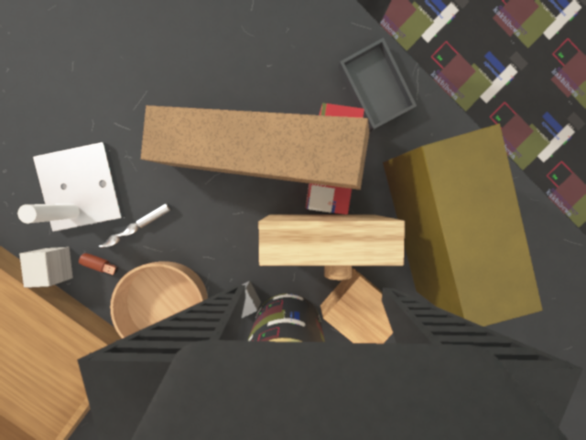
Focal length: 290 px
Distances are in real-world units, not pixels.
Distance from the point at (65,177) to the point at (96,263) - 98 mm
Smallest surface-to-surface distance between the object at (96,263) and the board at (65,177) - 30 mm
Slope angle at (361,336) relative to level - 0 deg
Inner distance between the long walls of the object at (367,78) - 43 mm
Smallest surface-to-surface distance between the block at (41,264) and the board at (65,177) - 19 mm
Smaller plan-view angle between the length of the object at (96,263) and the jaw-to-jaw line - 19 deg
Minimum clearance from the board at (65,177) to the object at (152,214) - 10 mm
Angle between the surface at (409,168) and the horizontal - 90 deg
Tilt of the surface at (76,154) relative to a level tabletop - 0 deg
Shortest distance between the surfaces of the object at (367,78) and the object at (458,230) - 35 mm
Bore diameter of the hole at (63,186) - 7 mm
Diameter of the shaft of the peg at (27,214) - 16 mm
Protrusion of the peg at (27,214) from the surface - 52 mm
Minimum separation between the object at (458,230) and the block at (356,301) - 26 mm
